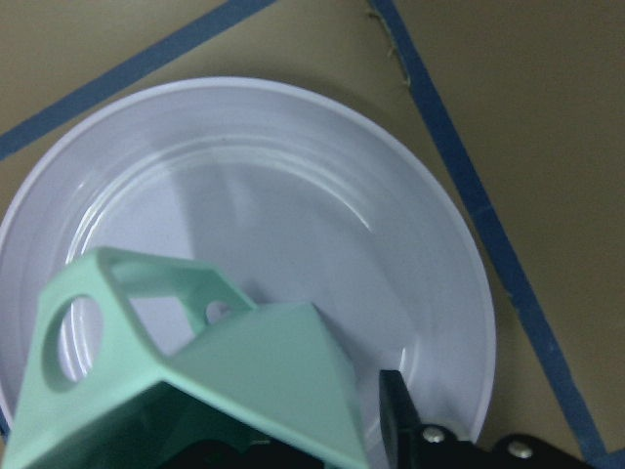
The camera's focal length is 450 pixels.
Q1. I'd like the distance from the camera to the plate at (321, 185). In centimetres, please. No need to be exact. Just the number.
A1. 18

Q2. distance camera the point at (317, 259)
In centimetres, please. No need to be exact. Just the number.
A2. 19

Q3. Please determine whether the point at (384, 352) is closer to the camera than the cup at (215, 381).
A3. nope

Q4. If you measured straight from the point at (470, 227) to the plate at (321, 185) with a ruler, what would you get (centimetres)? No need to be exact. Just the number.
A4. 6

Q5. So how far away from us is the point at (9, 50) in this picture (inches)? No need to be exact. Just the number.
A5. 8

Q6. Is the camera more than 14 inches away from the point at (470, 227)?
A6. nope

